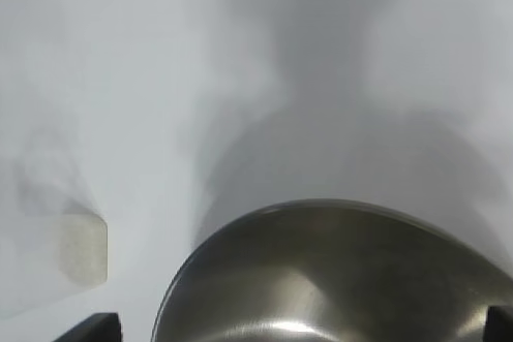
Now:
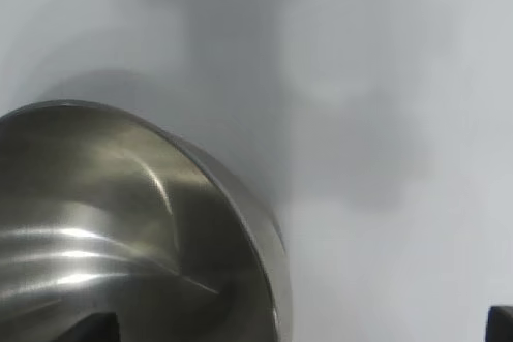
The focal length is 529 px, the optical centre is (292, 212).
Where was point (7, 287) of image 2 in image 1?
hidden
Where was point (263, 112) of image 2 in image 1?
[348, 168]
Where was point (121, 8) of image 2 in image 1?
[213, 72]
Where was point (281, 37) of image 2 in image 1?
[366, 94]
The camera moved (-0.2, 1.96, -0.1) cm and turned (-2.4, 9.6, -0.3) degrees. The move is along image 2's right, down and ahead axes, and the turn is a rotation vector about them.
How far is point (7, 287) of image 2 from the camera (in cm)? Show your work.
Same point in image 1: hidden, so can't triangulate
Estimated depth: about 30.9 cm
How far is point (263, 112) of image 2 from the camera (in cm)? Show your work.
Same point in image 1: (348, 168)
Lens distortion: small
Without the rotation = (348, 168) rotated by (2.4, -9.6, 0.3) degrees = (259, 146)
Disparity in y = 146 - 112 = 34 px
Pixels from centre = 146 - 212 = -66 px
Depth = (focal length * move down - pixels from centre * move ahead) / disparity = (529 * 1.96 - (-66) * (-0.1)) / 34 = (1036.84 - 6.6) / 34 = 1030.24 / 34 = 30.3 cm
